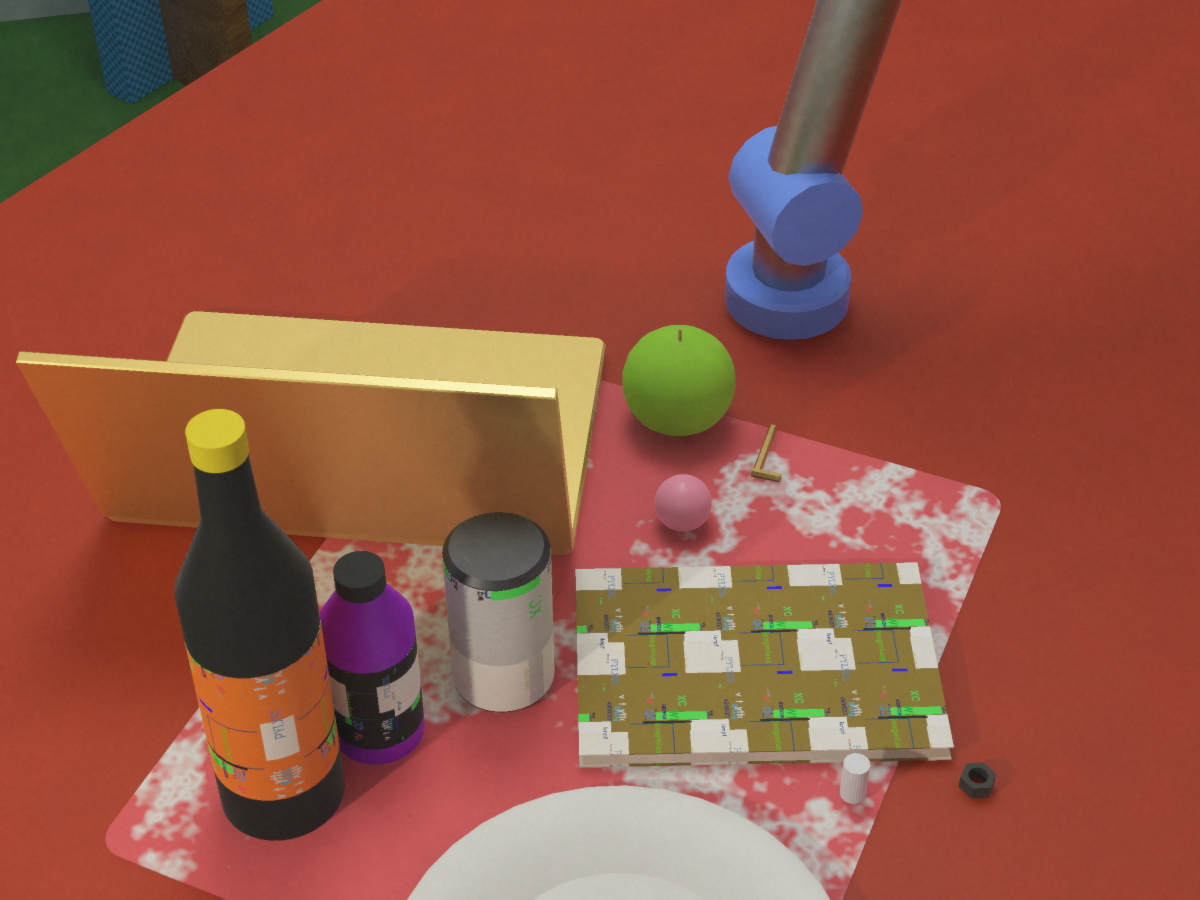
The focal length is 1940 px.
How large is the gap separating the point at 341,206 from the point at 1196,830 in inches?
34.00

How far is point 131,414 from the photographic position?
122.3 cm

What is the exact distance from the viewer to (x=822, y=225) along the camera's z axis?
1443mm

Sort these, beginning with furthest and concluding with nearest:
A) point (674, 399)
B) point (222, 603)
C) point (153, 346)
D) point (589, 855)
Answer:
point (153, 346)
point (674, 399)
point (589, 855)
point (222, 603)

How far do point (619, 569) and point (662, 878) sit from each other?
0.24m

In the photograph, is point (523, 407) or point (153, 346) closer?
point (523, 407)

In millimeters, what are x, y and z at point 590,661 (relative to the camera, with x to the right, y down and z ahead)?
(-6, 137, 1251)

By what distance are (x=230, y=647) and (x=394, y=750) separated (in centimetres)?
19.0

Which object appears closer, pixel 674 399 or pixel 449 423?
pixel 449 423

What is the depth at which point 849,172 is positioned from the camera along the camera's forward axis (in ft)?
5.49

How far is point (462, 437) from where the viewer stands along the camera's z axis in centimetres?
120.5

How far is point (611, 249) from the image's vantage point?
5.229 ft

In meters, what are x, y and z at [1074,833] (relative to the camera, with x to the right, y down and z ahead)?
(0.286, 0.231, 1.168)

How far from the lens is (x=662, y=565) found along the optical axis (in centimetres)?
133.1

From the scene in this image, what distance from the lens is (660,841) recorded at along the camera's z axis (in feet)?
3.78

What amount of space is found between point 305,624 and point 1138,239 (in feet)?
2.80

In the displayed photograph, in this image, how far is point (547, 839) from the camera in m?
1.15
